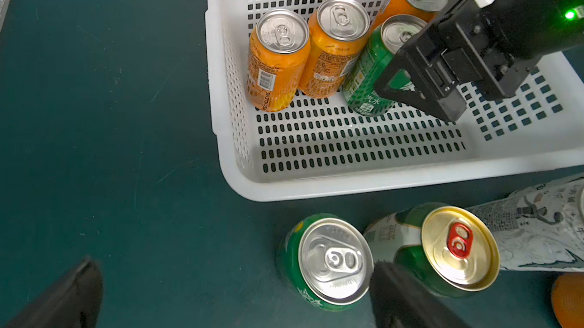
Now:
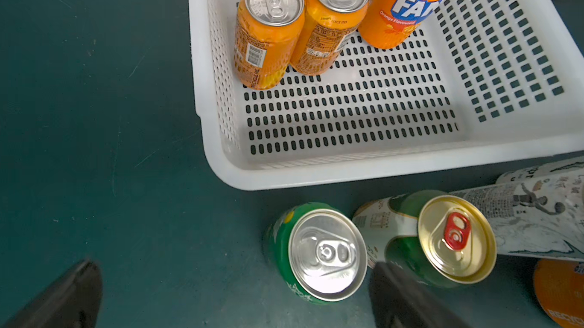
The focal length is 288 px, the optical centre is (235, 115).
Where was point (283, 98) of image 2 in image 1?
[293, 119]
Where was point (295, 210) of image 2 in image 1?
[304, 220]
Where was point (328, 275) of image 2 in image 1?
[337, 280]
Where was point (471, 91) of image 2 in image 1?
[475, 111]
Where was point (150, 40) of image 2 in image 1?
[170, 69]
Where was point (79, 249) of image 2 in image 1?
[103, 261]
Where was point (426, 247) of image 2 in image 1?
[430, 255]
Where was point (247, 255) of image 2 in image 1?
[261, 270]
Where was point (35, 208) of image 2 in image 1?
[64, 223]
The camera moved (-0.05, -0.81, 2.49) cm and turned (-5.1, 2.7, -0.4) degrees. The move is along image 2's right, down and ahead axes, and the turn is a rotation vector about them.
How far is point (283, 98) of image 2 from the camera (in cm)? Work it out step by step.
In image 1: (293, 119)
Lens distortion: small
With the camera's turn undone = (293, 119) rotated by (5.1, -2.7, 0.4) degrees = (279, 94)
Disparity in x = 279 − 283 = -4 px, too small to triangulate
Estimated depth ≈ 35.5 cm
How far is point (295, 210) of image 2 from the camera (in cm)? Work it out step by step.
In image 1: (304, 220)
Lens distortion: small, but non-square pixels can throw off triangulation
Estimated depth ≈ 21.9 cm
